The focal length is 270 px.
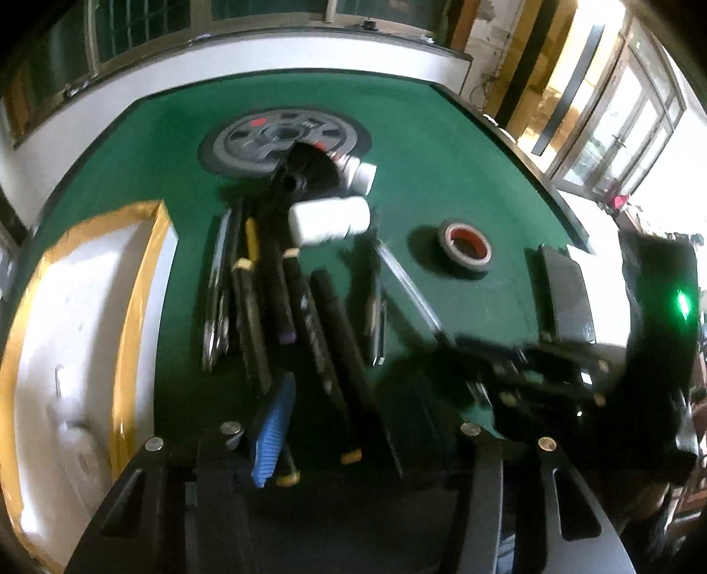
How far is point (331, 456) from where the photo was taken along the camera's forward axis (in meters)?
0.141

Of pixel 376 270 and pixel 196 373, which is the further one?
pixel 376 270

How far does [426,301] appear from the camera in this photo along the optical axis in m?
0.202

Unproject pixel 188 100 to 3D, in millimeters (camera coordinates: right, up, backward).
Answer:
(-345, 436, -378)

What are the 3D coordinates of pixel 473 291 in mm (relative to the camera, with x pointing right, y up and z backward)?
(106, 11, -214)

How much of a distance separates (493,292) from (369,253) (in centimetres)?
11.7

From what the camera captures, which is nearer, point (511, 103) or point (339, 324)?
point (339, 324)

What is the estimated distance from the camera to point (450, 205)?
26.8cm

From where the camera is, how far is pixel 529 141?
109.7cm

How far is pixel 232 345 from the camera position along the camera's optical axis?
162 mm

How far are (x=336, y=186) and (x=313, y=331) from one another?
116 mm

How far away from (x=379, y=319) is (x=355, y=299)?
0.026 m

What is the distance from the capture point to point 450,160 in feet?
1.057

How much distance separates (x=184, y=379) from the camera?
15.0cm

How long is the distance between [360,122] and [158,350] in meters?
0.395

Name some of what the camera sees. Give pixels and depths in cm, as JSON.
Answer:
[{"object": "black markers", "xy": [309, 326], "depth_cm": 16.6}]

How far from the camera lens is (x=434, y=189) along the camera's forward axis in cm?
27.8

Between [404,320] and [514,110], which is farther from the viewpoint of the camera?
[514,110]
